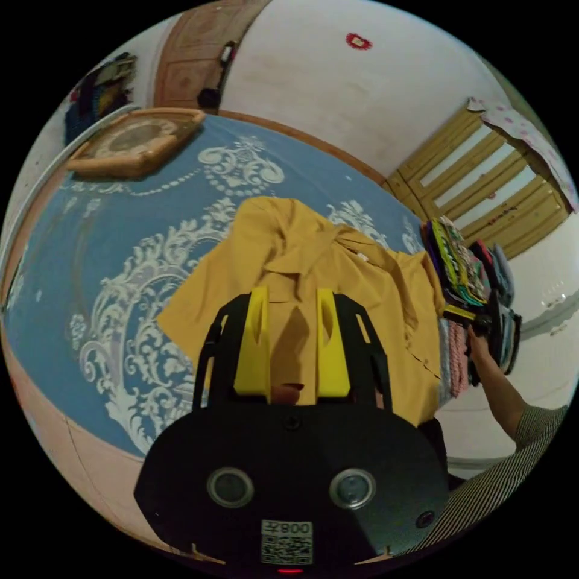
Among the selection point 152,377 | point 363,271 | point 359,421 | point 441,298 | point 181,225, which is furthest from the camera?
point 441,298

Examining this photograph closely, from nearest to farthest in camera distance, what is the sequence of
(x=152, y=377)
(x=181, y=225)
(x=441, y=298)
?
(x=152, y=377) < (x=181, y=225) < (x=441, y=298)

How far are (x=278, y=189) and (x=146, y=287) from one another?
1.347 ft

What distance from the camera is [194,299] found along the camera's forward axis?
0.877ft

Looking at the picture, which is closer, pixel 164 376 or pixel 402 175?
pixel 164 376

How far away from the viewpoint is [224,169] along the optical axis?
1.252ft

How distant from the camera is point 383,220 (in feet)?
2.048

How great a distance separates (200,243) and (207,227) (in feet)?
0.144

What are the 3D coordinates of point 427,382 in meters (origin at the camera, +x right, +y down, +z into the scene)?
(0.449, 0.286, 0.409)

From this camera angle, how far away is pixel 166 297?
0.821 feet

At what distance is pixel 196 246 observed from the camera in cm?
29.9

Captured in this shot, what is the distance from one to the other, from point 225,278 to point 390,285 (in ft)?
1.529

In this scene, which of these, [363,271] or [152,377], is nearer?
[152,377]

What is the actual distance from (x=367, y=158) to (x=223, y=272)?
281.7cm

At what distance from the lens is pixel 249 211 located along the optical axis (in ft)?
1.075

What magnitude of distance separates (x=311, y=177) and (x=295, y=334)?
527 millimetres

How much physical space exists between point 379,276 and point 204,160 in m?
0.628

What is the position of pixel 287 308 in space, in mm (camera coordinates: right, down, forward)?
(-8, 24, 321)

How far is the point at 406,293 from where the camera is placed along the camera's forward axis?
45.0 centimetres

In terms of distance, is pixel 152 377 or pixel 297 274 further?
pixel 297 274

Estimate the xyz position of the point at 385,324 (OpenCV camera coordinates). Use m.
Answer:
(0.255, 0.078, 0.422)

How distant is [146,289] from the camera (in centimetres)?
23.8

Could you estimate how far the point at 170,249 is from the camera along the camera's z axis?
275 mm
